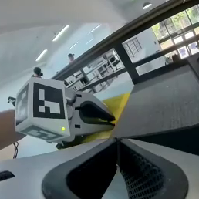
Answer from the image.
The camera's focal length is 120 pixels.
Query: Report the depth value at the point at (75, 2). [m] Leave out the unit.
Result: 2.704
Query: What distance separates the point at (106, 109) from the point at (35, 7), in m? Leave out the unit.
Result: 2.752
Query: Is the distance from the camera to the point at (71, 0) greater than the distance to the point at (171, 161)? True or false?
Result: true
Query: Measure how much further back the point at (71, 133) is relative to the point at (124, 148). [m] Leave out the unit.
Result: 0.113
Query: depth from camera for the point at (35, 7)
[m] Leave out the unit.
Result: 1.817
Query: What's the distance to the point at (106, 109) from the camera position, in m? Leave out the unit.
Result: 0.276
